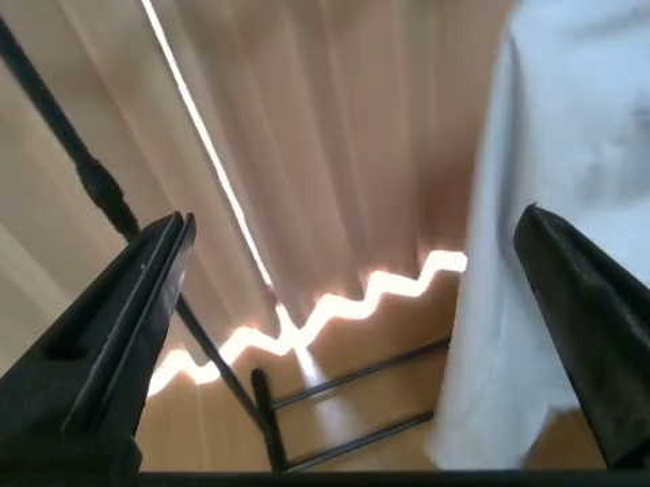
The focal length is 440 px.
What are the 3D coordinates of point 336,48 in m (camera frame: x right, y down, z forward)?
(0.019, -0.325, 0.733)

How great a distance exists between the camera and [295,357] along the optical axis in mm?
1152

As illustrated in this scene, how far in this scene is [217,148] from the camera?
769mm

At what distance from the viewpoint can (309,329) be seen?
118.7cm

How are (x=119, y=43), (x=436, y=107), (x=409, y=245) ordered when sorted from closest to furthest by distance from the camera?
(x=119, y=43) → (x=436, y=107) → (x=409, y=245)

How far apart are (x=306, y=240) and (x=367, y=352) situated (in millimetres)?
342

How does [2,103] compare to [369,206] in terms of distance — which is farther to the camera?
[369,206]

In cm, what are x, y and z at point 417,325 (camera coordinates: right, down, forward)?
(24.2, 21.4, 116.3)

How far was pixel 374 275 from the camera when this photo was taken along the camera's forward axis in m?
1.16

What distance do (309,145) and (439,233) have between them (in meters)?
0.47

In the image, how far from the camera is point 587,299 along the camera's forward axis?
0.410 feet

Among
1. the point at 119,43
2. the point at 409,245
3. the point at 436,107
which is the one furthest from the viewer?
the point at 409,245

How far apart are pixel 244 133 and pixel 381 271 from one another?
549mm

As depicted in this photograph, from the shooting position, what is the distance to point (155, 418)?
1.12 metres

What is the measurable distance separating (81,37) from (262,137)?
1.025 feet

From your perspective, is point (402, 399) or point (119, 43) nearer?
point (119, 43)

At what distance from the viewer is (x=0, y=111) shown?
650 millimetres

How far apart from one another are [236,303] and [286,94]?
0.55m

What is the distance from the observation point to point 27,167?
717mm

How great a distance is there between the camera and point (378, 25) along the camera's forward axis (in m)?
0.74

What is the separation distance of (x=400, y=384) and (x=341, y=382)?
141 mm

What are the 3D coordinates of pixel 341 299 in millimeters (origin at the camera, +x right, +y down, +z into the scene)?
(44, 150, 1194)

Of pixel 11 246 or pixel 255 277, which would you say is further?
pixel 255 277
